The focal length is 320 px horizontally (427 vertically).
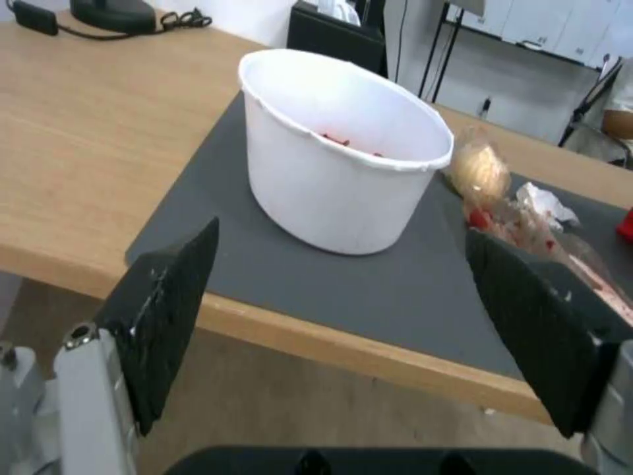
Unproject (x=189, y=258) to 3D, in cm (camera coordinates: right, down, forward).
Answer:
(-4.1, 0.5, 10.3)

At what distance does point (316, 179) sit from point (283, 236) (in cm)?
6.8

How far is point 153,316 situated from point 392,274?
0.27 metres

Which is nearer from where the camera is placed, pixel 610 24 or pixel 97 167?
pixel 97 167

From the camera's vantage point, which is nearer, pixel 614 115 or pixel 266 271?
pixel 266 271

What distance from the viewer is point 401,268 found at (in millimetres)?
337

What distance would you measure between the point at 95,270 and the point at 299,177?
0.17 meters

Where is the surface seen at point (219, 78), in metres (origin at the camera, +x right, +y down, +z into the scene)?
(-0.173, -0.214, 0.573)

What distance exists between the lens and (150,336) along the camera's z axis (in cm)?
8.1

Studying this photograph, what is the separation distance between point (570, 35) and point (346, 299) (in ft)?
10.83

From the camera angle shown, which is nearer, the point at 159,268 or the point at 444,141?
the point at 159,268

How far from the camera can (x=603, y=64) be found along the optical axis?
2647mm

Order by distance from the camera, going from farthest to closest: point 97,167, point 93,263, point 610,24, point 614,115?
point 610,24, point 614,115, point 97,167, point 93,263

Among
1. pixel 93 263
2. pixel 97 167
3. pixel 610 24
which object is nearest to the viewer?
pixel 93 263

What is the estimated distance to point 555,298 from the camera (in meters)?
0.08

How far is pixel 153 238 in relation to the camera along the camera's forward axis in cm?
28.1

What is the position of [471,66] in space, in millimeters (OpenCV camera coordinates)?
(1380, -1131, 2827)

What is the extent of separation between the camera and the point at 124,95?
17.45 inches

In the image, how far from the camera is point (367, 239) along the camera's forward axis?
31.8 cm

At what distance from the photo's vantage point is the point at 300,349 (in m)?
0.27

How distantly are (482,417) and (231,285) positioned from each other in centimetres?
124.2

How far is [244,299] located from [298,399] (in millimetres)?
875

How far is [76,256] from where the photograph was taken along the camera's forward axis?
253 mm
